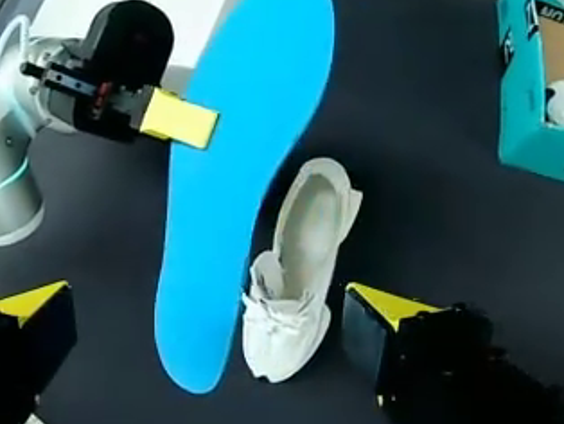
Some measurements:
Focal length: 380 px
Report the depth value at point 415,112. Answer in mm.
514 mm

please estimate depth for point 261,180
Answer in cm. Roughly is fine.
18 cm

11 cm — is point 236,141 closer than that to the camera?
no

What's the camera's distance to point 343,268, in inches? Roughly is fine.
20 in

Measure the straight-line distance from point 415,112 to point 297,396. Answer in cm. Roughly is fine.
43 cm

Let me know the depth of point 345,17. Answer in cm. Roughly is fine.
55 cm

